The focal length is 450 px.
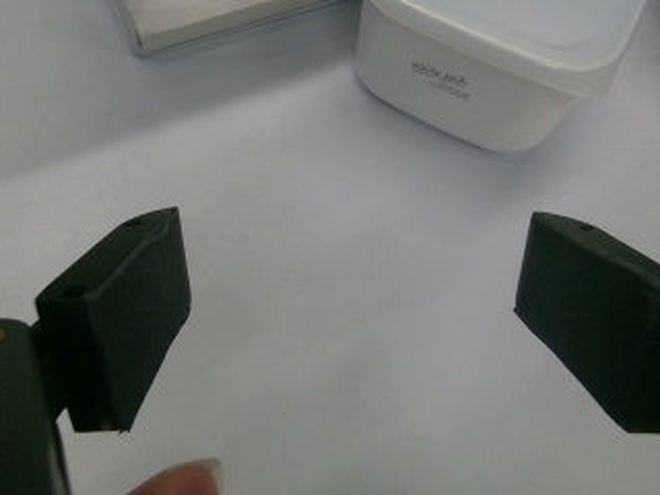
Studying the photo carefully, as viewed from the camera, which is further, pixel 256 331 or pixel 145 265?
pixel 256 331

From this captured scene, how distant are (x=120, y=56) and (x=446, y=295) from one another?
207 millimetres

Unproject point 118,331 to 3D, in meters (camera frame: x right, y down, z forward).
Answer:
(-0.036, 0.014, 0.076)

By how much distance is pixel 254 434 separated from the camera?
164 millimetres

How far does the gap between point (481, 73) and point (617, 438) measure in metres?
0.154

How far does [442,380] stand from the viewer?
0.178m

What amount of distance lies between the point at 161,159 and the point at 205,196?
3.0 cm

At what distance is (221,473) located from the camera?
0.518 feet

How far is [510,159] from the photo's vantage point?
0.226 metres

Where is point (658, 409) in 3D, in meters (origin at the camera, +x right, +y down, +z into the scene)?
(0.057, 0.028, 0.077)

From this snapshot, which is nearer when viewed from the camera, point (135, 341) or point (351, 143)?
point (135, 341)

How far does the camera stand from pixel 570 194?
0.220 meters

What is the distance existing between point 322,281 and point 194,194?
71mm

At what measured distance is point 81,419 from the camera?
0.076 meters

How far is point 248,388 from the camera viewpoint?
0.171 meters

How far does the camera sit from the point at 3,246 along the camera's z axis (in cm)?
18.6

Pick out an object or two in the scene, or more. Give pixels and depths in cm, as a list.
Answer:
- white container (493, 71): 18.0 cm

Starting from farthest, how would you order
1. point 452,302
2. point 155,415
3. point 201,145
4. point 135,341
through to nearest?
point 201,145, point 452,302, point 155,415, point 135,341
